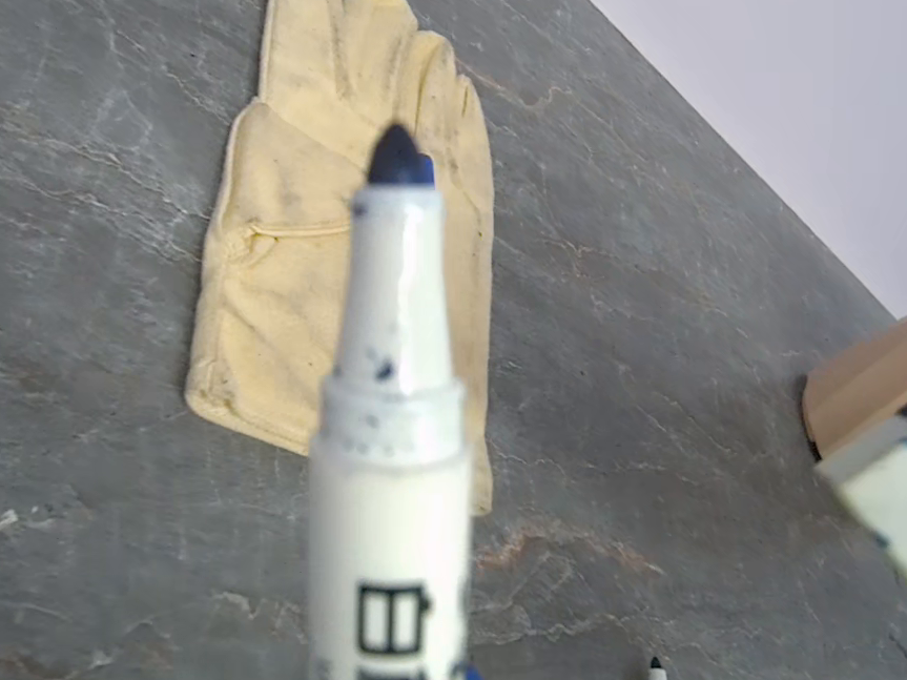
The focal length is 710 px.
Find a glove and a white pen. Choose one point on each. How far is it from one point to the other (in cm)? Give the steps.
Glove: at (352, 70), depth ≈ 33.6 cm
White pen: at (387, 478), depth ≈ 5.1 cm
Difference in the image plane ≈ 13.4 cm
Depth difference = 33.6 − 5.1 = 28.5 cm
Straight-line distance = √(difference in the image plane² + depth difference²) = √(13.4² + 28.5²) = 31.5 cm
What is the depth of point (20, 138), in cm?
23.7
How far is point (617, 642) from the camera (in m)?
0.309
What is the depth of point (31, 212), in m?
0.229
